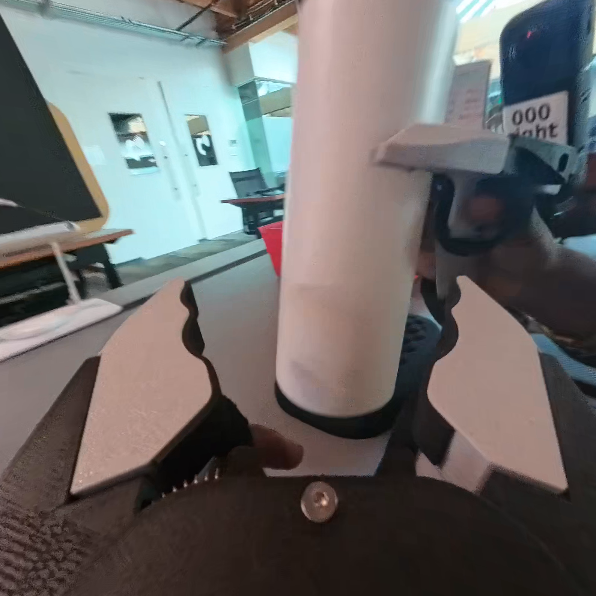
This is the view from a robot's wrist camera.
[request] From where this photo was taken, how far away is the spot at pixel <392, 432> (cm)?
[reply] Depth: 22.0 cm.
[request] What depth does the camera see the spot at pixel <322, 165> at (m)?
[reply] The depth is 0.125 m.
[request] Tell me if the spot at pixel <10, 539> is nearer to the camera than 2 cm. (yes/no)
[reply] No
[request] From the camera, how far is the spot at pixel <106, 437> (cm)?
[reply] I'd say 6.7 cm.
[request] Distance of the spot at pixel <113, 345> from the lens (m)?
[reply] About 0.091 m from the camera.
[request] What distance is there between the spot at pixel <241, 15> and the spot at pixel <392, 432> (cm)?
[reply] Approximately 633.2 cm.
